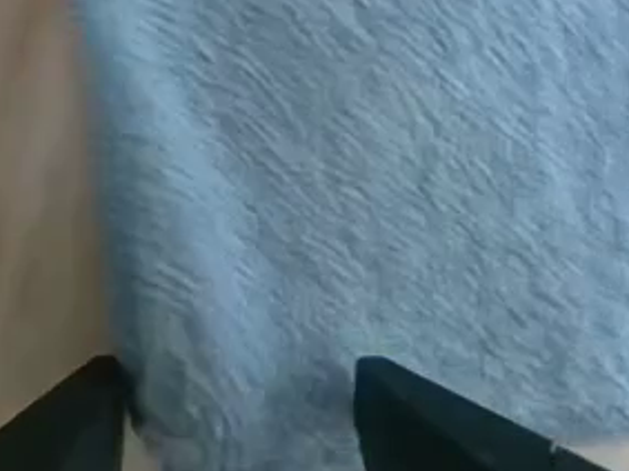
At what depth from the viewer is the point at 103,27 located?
106 millimetres

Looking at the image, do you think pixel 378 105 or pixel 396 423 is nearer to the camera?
pixel 396 423

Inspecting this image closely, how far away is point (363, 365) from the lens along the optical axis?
0.109m

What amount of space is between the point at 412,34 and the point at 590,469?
0.244ft

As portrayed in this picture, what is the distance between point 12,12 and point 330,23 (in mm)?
50

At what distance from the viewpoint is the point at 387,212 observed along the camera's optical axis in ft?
0.395

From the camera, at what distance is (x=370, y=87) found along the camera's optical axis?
12.1 cm

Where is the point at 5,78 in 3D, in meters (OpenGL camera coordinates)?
(-0.046, 0.024, -0.103)

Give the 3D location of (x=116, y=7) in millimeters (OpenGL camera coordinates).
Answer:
(-30, 34, -107)

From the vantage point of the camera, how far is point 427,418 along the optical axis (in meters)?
0.087

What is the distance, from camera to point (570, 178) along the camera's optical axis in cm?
13.2

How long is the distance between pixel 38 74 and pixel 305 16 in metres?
0.043

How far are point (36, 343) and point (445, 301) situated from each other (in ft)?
0.215

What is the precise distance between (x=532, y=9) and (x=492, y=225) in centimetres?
3.8

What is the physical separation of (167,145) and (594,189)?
2.92 inches

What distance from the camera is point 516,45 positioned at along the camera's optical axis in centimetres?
13.0

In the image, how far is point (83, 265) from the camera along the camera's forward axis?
0.105m

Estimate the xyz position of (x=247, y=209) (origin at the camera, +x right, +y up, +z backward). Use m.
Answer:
(-0.011, 0.004, -0.112)

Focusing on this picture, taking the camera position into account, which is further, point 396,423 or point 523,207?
point 523,207

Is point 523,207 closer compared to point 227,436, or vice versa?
point 227,436

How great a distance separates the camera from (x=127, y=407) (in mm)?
102
